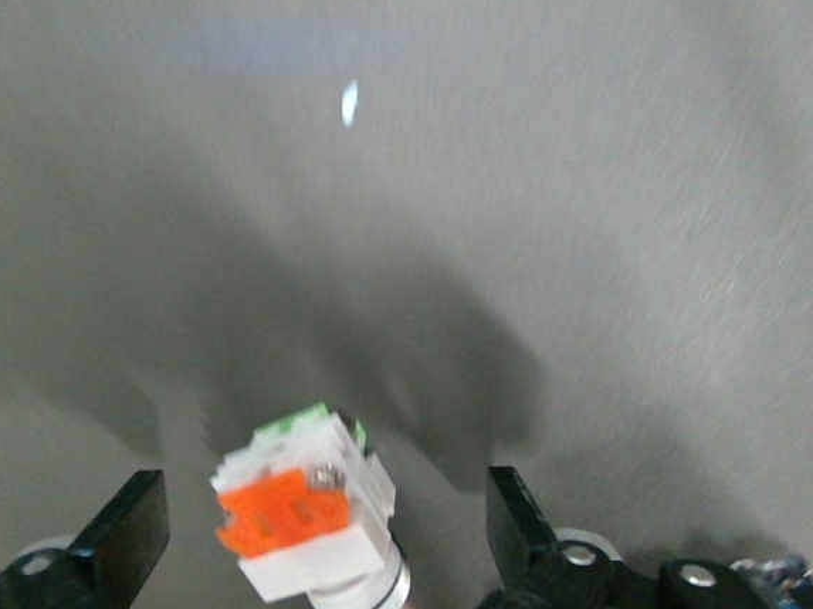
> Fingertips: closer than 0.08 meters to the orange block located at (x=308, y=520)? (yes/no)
Yes.
